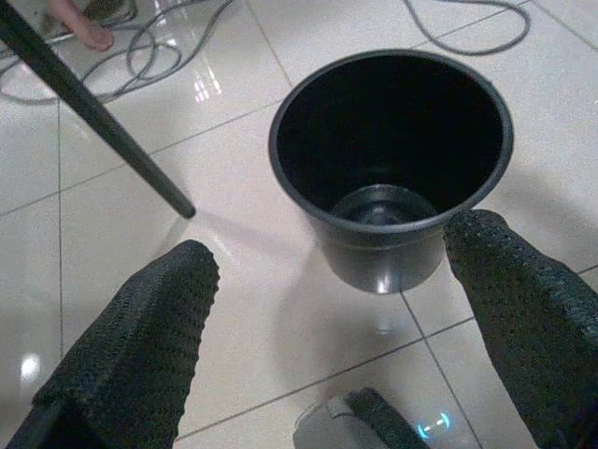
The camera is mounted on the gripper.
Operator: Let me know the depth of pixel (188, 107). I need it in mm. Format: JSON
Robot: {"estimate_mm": 868}
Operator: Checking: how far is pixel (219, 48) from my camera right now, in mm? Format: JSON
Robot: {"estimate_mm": 945}
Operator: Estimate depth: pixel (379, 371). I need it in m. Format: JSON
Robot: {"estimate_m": 0.538}
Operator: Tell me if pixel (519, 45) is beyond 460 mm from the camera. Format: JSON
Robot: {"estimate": true}
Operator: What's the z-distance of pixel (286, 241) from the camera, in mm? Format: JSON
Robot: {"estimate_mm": 659}
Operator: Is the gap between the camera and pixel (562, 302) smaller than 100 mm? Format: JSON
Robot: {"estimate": true}
